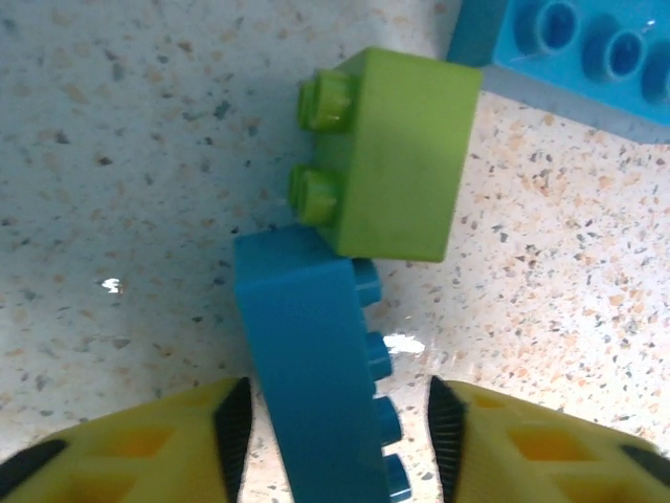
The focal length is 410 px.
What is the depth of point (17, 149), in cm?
7.7
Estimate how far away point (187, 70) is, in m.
0.080
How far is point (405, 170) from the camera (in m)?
0.064
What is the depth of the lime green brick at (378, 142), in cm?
6.1
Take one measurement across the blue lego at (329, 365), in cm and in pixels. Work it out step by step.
Physical size ≈ 2.3 cm
Endpoints: (260, 376), (388, 357)
Apparent size = √((388 - 260)² + (376 - 357)²) = 129 px
